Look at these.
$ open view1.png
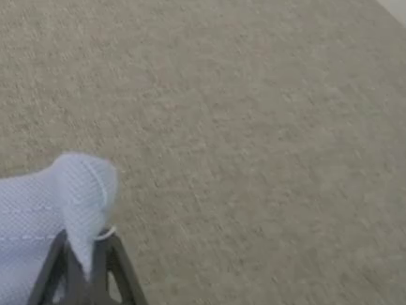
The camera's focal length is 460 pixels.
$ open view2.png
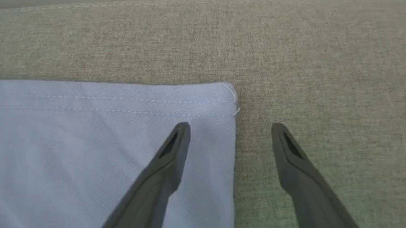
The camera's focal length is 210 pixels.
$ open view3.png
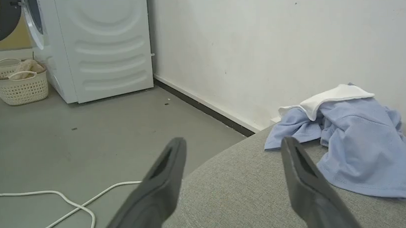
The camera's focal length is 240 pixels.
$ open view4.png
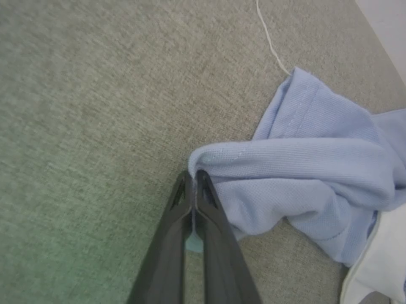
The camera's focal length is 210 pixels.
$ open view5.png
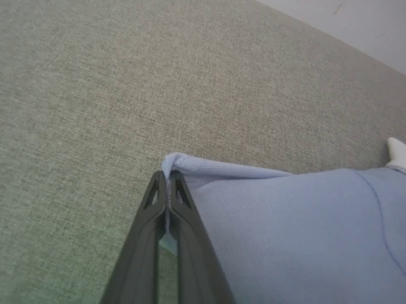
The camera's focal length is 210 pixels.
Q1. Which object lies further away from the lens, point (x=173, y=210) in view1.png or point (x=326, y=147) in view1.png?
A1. point (x=326, y=147) in view1.png

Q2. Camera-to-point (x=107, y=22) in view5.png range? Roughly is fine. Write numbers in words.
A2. sixteen centimetres

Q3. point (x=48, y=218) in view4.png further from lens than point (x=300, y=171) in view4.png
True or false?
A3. false

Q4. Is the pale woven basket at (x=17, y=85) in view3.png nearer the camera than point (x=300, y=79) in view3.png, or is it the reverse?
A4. point (x=300, y=79) in view3.png

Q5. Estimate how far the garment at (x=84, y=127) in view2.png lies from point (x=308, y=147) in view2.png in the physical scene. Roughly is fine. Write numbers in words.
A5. fourteen centimetres

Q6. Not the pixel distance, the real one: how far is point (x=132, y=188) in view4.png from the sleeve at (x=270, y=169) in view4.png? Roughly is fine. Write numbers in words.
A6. seven centimetres

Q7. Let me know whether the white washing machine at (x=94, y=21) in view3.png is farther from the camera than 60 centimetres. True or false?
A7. true

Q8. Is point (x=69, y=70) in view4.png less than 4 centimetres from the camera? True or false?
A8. false

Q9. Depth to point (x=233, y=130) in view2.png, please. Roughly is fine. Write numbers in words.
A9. thirteen centimetres

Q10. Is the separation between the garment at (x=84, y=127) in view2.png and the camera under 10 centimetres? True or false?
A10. false

